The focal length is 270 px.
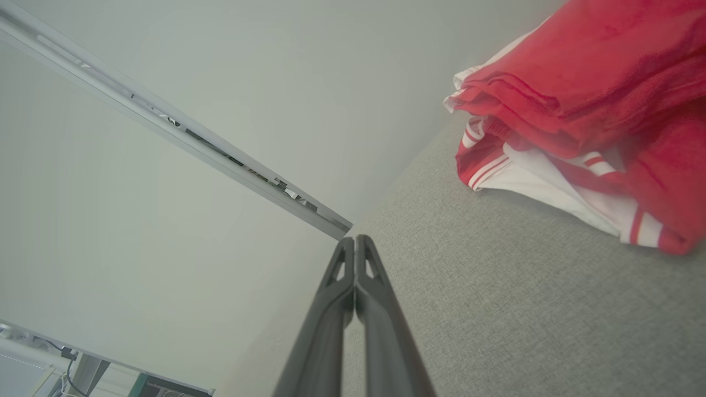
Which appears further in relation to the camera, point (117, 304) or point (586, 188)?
point (117, 304)

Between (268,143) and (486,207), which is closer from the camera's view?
(486,207)

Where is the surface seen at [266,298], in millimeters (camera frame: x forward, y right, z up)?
(877, -275, -327)

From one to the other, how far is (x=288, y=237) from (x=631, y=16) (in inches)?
29.71

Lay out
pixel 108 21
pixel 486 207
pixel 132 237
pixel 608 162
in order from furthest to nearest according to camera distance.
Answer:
1. pixel 132 237
2. pixel 108 21
3. pixel 486 207
4. pixel 608 162

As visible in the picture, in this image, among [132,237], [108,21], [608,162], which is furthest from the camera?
[132,237]

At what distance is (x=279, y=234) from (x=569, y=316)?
2.340ft

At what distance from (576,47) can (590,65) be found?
35mm

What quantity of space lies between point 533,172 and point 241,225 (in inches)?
28.13

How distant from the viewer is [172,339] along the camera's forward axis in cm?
91.3

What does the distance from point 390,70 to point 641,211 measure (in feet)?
1.75

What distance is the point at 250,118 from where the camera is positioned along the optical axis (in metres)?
0.62

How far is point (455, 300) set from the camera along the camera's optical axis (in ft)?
0.66

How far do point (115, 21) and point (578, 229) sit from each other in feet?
2.49

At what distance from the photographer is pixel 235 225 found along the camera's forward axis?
746 millimetres

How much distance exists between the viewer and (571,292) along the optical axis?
0.14 m

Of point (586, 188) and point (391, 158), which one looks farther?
point (391, 158)

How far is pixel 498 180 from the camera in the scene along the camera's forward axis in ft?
0.69

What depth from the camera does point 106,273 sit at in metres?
0.77

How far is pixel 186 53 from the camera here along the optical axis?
0.53 meters

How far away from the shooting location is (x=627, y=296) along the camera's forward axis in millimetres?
124

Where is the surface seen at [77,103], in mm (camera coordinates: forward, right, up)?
(539, -571, 198)

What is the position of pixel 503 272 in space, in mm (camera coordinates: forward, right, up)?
(183, 105, -51)
